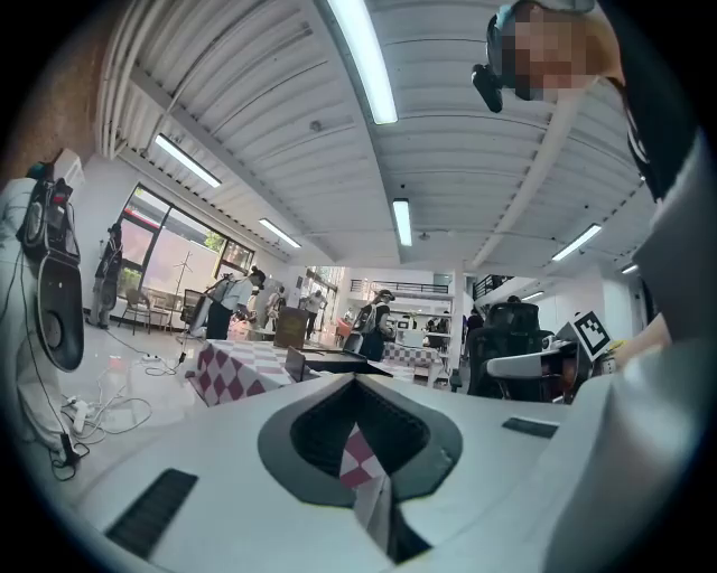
How far are the surface at [380, 187] and the surface at [325, 311] from each other? No need to be exact.
Approximately 12 feet.
What's the camera depth reading for the surface at [380, 187]? No need to be exact.
7 feet.
Estimate depth: the surface at [287, 265]. No need to be exact.
Roughly 17 feet.
Work out which of the surface at [390, 242] and the black box at [335, 360] is closer to the camera.
The black box at [335, 360] is the nearer one.
how far between the black box at [335, 360] and the surface at [287, 265]
No need to be exact.
About 17 feet.
What depth would a depth sensor at the camera report for the surface at [325, 311]? No need to be exact.
Depth: 16 feet.
How far away does the surface at [446, 223] sit from the point where this was shot? No need to be exact.
Roughly 9 feet from the viewpoint.
Between the surface at [483, 221] and the surface at [335, 264], which is at greater depth?
The surface at [335, 264], by depth.
